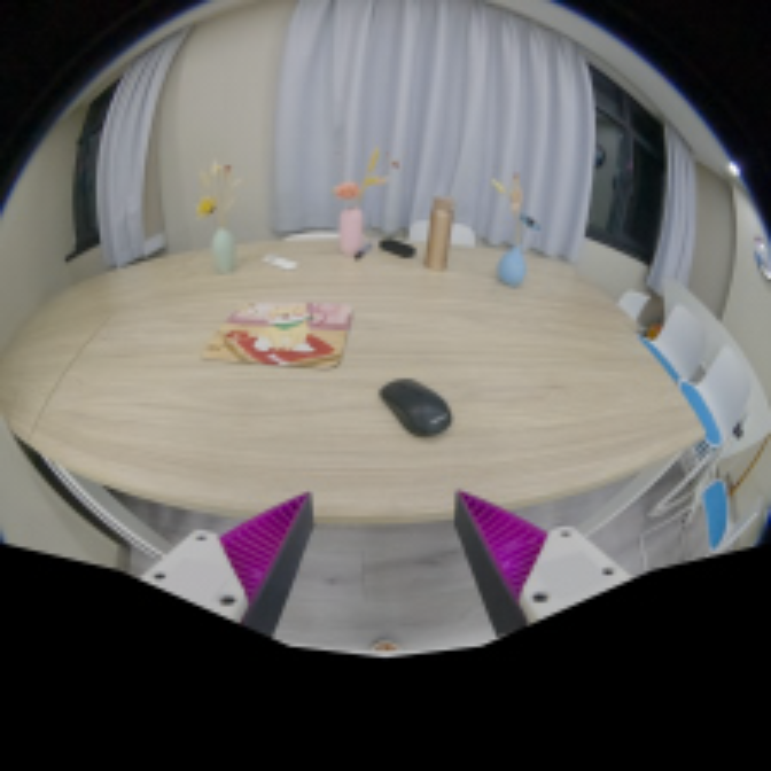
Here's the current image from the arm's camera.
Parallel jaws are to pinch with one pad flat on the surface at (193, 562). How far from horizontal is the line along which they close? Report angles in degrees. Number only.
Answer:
52
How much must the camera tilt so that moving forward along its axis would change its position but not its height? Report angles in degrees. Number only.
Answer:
42
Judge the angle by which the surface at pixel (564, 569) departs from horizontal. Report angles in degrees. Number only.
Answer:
40
